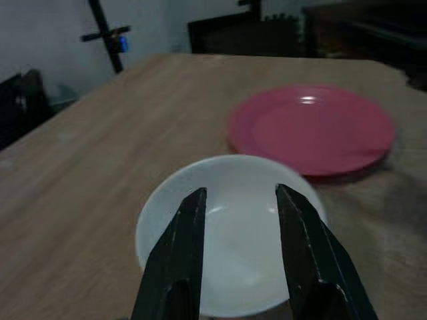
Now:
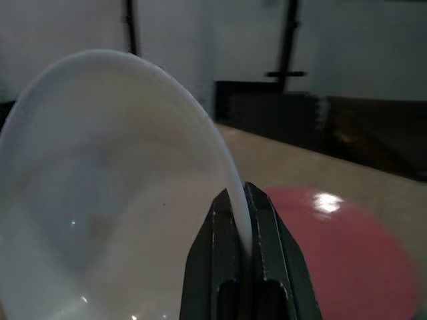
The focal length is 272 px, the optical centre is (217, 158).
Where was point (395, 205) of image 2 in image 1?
[371, 80]
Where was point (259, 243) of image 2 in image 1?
on the gripper
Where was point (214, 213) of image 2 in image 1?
on the gripper
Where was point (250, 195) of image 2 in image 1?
on the gripper
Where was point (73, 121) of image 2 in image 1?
out of view
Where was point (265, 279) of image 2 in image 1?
on the gripper
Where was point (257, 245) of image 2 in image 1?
on the gripper
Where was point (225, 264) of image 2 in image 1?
on the gripper
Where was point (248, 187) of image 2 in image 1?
on the gripper
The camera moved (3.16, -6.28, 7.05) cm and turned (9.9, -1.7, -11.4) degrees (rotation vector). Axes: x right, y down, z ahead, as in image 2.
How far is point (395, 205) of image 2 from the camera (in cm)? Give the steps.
Match in image 1: (371, 80)
Lens distortion: small
Without the rotation = (371, 80) rotated by (-9.9, 1.7, 11.4) degrees = (386, 160)
Disparity in y = 160 - 205 = -45 px
Pixels from centre = 160 - 158 = 2 px
Depth = (focal length · move down - pixels from centre · move ahead) / disparity = (272 · (-6.28) - 2 · 7.05) / (-45) = (-1708.16 - 14.1) / (-45) = -1722.26 / (-45) = 38.3 cm
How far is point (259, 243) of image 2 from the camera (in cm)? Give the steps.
Match in image 1: it moves with the camera, so can't triangulate
Depth by eye ≈ 6.9 cm
